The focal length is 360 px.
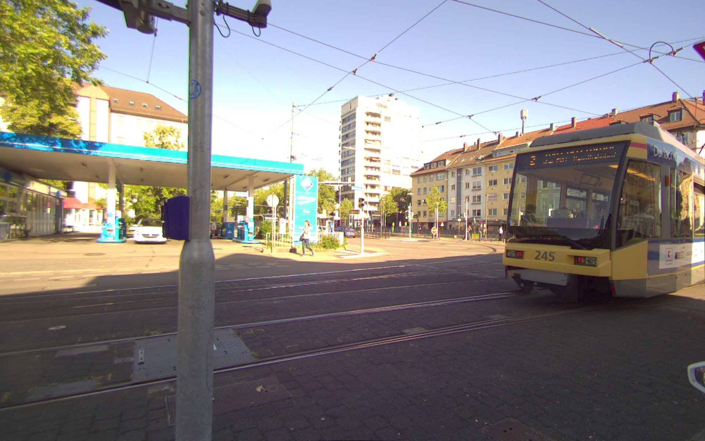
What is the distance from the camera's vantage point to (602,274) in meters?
5.73

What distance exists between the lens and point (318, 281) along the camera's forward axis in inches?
324

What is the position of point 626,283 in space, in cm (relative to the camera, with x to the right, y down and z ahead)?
(445, 95, 594)

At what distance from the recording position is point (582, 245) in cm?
589

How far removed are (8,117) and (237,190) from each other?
27161 millimetres

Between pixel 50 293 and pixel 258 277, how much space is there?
3.97m

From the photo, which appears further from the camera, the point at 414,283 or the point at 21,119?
the point at 21,119

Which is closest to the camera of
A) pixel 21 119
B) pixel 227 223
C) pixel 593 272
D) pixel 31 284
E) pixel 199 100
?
pixel 199 100

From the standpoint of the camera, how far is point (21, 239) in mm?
18351

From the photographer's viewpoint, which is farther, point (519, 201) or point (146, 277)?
point (146, 277)

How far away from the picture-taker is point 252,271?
10116mm

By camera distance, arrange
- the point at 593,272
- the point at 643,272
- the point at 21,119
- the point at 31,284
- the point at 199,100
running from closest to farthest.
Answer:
1. the point at 199,100
2. the point at 593,272
3. the point at 643,272
4. the point at 31,284
5. the point at 21,119

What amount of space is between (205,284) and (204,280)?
476mm

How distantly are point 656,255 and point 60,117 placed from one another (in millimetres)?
57081

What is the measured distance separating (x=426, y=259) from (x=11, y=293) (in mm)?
11655

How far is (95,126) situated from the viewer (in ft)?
160

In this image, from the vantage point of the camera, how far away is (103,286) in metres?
7.40

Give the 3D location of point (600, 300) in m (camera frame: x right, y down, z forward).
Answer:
(4.61, 1.39, 6.77)

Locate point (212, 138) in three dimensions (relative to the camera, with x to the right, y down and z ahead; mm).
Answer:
(-647, -371, 1643)

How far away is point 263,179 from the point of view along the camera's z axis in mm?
29981

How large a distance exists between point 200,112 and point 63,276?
33.8ft

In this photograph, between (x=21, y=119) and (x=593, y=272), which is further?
(x=21, y=119)

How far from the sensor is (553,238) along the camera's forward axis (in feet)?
19.9
